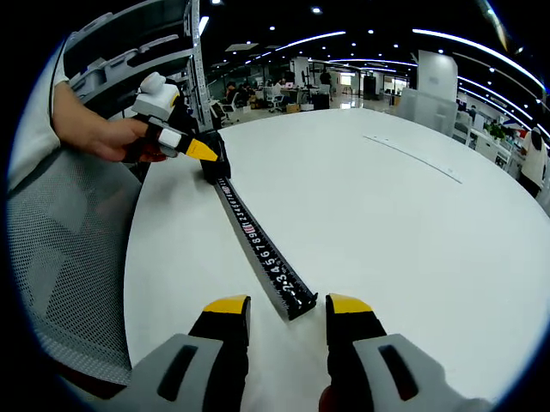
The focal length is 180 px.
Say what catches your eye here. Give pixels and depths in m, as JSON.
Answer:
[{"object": "case", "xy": [216, 163], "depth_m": 0.278}, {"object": "blade", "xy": [257, 245], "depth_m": 0.170}]

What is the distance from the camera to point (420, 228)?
18.2 centimetres

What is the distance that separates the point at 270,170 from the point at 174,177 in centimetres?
21.8

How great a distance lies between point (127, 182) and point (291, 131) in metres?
0.46

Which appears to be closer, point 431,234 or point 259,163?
point 431,234

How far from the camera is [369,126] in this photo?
1.801 ft

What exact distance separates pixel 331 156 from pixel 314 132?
0.590ft

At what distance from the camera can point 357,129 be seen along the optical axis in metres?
0.51

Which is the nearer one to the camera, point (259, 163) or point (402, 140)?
point (259, 163)

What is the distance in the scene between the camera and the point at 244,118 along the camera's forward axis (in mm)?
3882

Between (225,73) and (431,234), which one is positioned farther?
(225,73)

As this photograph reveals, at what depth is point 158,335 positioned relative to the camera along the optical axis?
107mm

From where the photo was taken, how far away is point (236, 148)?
0.42 m

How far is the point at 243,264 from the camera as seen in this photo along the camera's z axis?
170 millimetres

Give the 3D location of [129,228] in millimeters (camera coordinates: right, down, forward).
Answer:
(-278, 33, 245)

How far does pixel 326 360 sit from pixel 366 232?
141mm

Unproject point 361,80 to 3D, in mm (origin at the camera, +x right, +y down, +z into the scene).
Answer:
(2726, -4511, 4668)

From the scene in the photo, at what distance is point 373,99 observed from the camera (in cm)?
481.9
